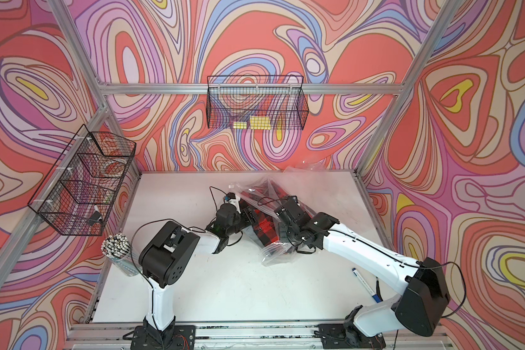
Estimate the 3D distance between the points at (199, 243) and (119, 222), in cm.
70.1
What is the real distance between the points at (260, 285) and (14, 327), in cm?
70.0
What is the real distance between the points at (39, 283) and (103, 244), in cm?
18.1
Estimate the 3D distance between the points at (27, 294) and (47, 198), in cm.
25.8
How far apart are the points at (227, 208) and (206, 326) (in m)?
0.40
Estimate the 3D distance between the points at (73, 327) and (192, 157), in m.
0.83
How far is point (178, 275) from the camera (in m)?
0.54
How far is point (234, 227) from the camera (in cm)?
83.0
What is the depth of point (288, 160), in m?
1.22
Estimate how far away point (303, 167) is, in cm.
119.5
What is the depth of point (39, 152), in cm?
65.6
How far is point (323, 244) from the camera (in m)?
0.56
